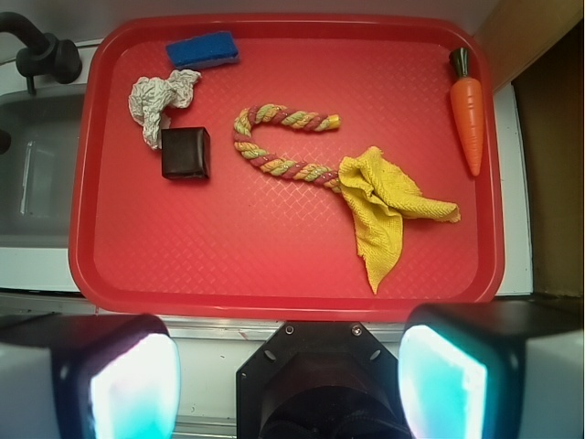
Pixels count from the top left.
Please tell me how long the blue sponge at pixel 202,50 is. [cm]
7.6 centimeters.
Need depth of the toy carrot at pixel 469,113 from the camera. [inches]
11.8 inches.
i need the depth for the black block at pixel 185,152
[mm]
298 millimeters.
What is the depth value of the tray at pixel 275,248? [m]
0.314 meters.
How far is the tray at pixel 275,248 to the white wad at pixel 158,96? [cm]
19.6 centimeters.
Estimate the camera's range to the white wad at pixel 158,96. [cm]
30.1 centimeters.
